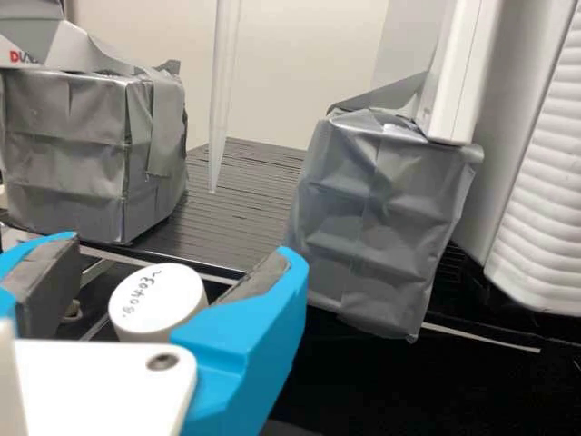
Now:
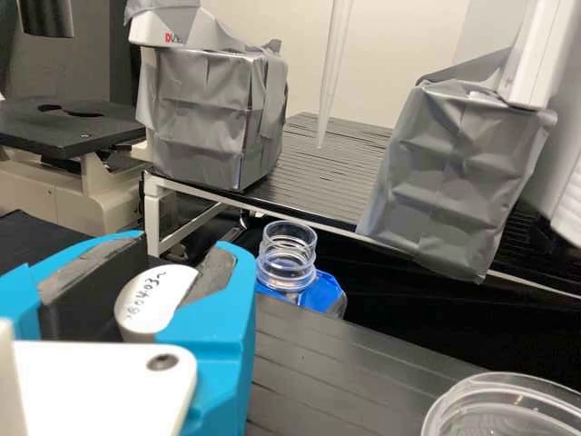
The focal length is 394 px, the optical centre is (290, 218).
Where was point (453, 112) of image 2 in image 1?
[367, 148]
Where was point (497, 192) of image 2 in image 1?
[423, 239]
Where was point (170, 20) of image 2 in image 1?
[15, 34]
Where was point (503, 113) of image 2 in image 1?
[423, 150]
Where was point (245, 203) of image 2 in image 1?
[135, 257]
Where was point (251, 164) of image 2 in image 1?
[140, 209]
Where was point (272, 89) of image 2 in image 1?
[163, 117]
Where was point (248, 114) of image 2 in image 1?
[127, 150]
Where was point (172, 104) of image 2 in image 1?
[27, 139]
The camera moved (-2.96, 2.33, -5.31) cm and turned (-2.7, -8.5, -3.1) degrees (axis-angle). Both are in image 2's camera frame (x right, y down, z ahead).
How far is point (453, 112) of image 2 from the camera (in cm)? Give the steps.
Match in image 1: (367, 148)
Lens distortion: small
Corrected for the turn = (367, 148) rotated by (2.7, 8.5, 3.1) degrees = (435, 131)
Disparity in y = 131 - 112 = 19 px
Pixels from centre = 131 - 218 = -87 px
Depth = (focal length × move down - pixels from centre × move ahead) / disparity = (394 × 2.33 - (-87) × (-5.31)) / 19 = (918.02 - 461.97) / 19 = 456.05 / 19 = 24.0 cm
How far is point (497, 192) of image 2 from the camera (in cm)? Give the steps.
Match in image 1: (423, 239)
Lens distortion: small
Corrected for the turn = (423, 239) rotated by (2.7, 8.5, 3.1) degrees = (491, 230)
Disparity in y = 230 - 192 = 38 px
Pixels from centre = 230 - 218 = 12 px
Depth = (focal length × move down - pixels from centre × move ahead) / disparity = (394 × 2.33 - 12 × (-5.31)) / 38 = (918.02 - (-63.72)) / 38 = 981.74 / 38 = 25.8 cm
